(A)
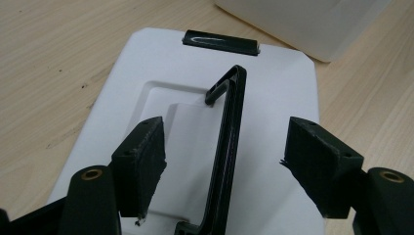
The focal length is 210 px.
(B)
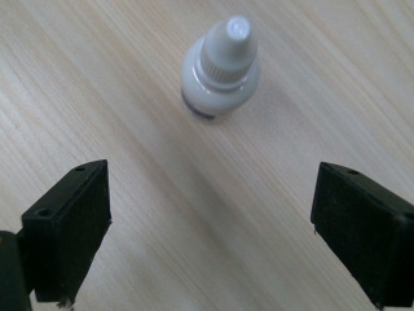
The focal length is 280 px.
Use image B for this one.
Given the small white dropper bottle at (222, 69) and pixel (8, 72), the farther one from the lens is pixel (8, 72).
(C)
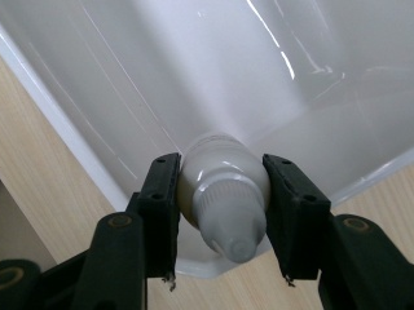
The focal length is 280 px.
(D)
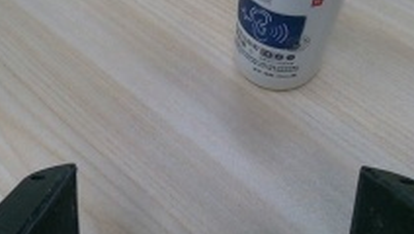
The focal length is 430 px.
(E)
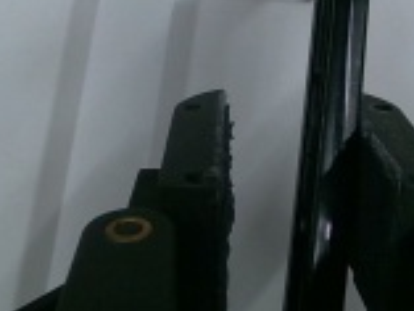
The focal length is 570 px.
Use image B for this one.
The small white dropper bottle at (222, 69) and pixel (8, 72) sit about 126 mm from each other.
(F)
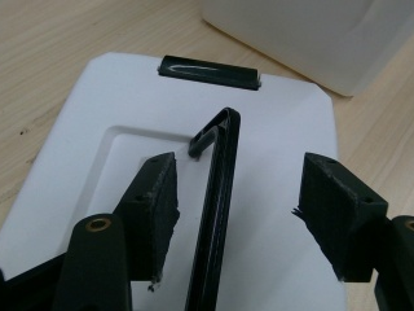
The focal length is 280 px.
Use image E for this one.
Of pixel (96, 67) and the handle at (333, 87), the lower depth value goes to the handle at (333, 87).
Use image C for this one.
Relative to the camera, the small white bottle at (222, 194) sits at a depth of 77 mm.
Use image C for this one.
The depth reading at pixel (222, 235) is 71 mm.
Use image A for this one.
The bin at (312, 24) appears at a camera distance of 190 mm.
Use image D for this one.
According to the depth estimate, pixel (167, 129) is 142 mm from the camera.
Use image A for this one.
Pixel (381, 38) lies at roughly 238 mm from the camera.
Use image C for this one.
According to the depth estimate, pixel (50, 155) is 232 mm from the camera.
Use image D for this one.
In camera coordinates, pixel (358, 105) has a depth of 148 mm.
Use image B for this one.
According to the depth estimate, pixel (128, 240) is 152 mm from the camera.
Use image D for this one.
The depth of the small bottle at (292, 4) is 116 mm.
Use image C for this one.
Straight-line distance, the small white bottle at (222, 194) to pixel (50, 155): 208 mm.
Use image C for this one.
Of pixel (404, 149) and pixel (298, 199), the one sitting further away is pixel (404, 149).
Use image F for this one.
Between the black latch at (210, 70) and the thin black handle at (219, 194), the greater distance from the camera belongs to the black latch.
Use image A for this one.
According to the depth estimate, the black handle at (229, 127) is 110 mm from the camera.
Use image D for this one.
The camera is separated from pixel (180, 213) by 127 mm.
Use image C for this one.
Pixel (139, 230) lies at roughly 66 mm from the camera.
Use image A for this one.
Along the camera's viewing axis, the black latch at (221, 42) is 189 mm out.
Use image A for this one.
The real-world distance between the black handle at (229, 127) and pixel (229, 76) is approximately 45 mm.
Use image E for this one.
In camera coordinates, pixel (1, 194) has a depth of 142 mm.
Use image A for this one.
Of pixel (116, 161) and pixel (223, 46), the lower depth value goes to pixel (116, 161).
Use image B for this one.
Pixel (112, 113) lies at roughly 150 mm from the camera.
